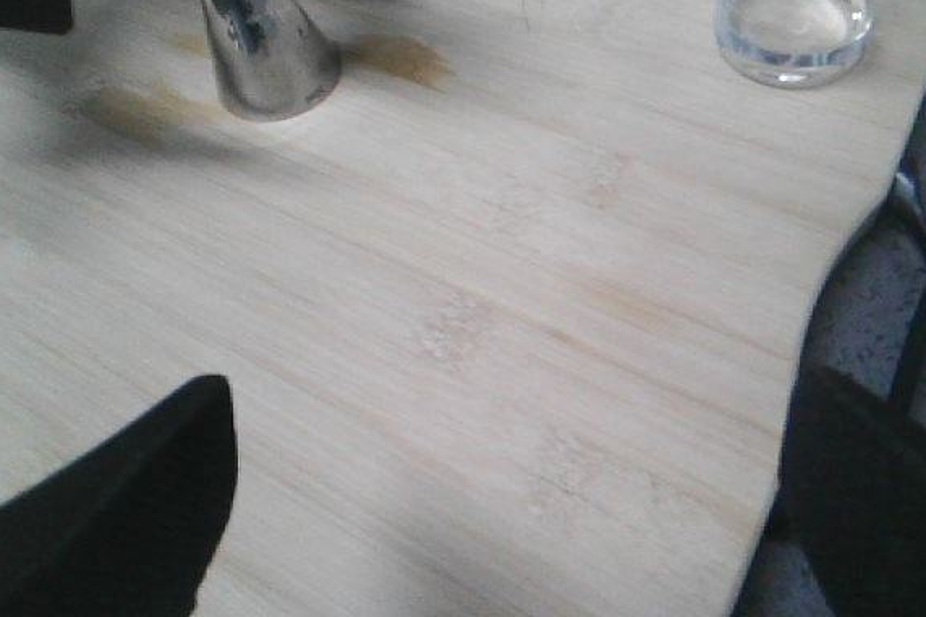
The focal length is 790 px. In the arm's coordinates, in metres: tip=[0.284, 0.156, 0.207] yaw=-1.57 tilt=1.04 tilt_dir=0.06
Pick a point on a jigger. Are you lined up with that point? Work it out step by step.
Jigger: at (276, 62)
Where the gripper would land if lowered vertically: (562, 555)
Gap right in the image ≈ -0.075 m
Gap up in the image ≈ 0.135 m
Image right, in the arm's axes = (cos(yaw), sin(yaw)) = (cos(-1.57), sin(-1.57)) = (0.001, -1.000)
Image up, in the arm's axes = (-sin(yaw), cos(yaw)) = (1.000, 0.001)
Move = gap right × image right + gap up × image up = -0.075 × (0.001, -1.000) + 0.135 × (1.000, 0.001) = (0.135, 0.075) m
Target = tip + move = (0.284, 0.156) + (0.135, 0.075) = (0.419, 0.231) m
Distance to move = √(0.135² + 0.075²) = 0.154 m
Lined up (within 0.02 m)? 0.154 ≥ 0.02, so no
